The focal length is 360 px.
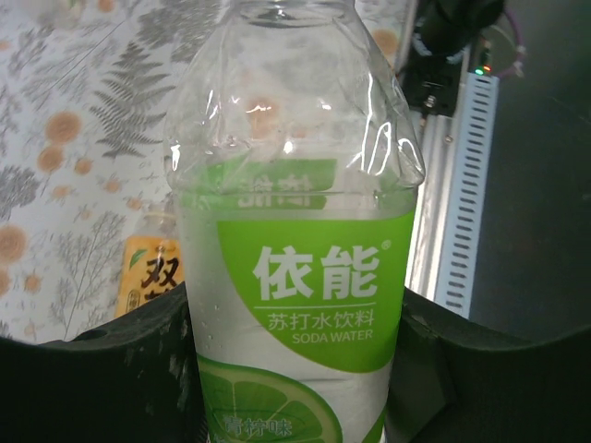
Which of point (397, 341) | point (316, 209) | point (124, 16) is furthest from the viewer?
point (124, 16)

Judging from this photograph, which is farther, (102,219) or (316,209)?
(102,219)

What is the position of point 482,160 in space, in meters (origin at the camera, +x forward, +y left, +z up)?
(0.436, -0.231, 0.075)

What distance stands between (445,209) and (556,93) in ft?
0.729

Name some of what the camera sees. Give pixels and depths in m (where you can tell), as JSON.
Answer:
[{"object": "clear bottle", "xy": [294, 166]}, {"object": "green label", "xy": [314, 286], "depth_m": 0.074}]

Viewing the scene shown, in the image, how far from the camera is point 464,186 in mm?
427

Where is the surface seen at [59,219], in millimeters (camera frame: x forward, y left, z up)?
(402, 261, 3)

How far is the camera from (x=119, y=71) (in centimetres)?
44.4

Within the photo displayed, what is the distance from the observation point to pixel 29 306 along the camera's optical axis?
15.01 inches

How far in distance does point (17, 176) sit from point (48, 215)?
62 millimetres

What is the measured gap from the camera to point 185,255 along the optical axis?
81 mm

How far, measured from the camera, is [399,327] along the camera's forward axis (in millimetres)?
89

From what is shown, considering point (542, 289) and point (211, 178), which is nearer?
point (211, 178)

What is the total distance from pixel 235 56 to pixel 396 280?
0.198ft

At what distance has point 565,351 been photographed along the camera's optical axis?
0.038m

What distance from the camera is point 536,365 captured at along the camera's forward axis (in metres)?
0.041

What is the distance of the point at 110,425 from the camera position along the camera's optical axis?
2.43 inches

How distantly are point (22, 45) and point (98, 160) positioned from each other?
0.187m
